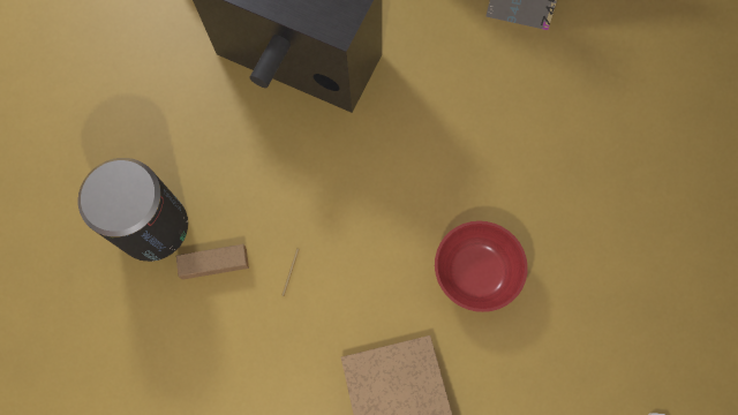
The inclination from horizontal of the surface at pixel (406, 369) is 8 degrees.
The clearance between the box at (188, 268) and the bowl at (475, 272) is 185 millimeters.
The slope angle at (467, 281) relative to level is 1 degree.
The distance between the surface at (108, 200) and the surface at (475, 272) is 354 millimeters.
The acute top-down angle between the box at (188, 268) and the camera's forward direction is 84 degrees.
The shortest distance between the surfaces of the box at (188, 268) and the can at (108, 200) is 8 millimeters.
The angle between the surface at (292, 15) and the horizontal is 0 degrees.
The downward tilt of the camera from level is 74 degrees.
